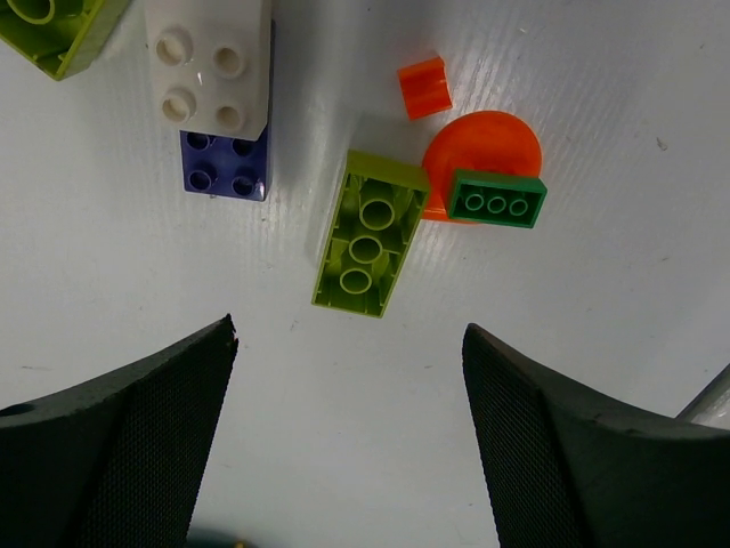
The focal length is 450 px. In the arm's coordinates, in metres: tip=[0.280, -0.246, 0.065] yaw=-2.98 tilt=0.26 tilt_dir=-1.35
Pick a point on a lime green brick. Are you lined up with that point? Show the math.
Lime green brick: pixel (59, 34)
Where the gripper would land: (351, 266)
Gap right in the image ≈ -0.087 m
Gap up in the image ≈ 0.083 m
Image right, in the arm's axes = (cos(yaw), sin(yaw)) = (cos(-2.98), sin(-2.98)) = (-0.987, -0.161)
Image up, in the arm's axes = (-sin(yaw), cos(yaw)) = (0.161, -0.987)
Move = gap right · image right + gap up · image up = -0.087 · (-0.987, -0.161) + 0.083 · (0.161, -0.987) = (0.099, -0.068) m
New position = tip + move = (0.280, -0.246) + (0.099, -0.068) = (0.379, -0.314) m
Length of the move = √(0.099² + (-0.068)²) = 0.120 m
Lined up (within 0.02 m)? 0.120 ≥ 0.02, so no
